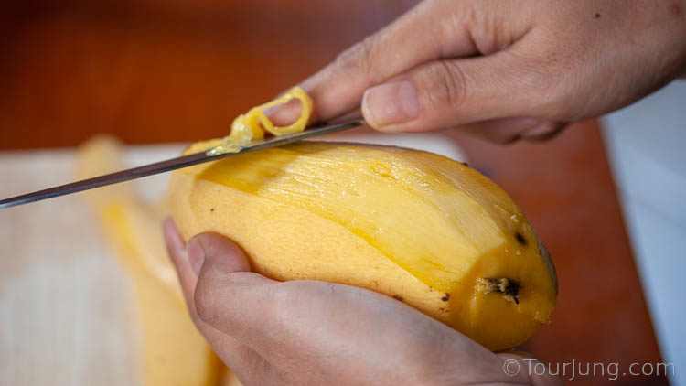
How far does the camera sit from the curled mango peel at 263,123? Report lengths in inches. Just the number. 13.2
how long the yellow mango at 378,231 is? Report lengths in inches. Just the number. 4.8
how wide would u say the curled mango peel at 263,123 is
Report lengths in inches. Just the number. 0.5
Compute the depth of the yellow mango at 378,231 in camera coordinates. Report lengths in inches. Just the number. 11.2
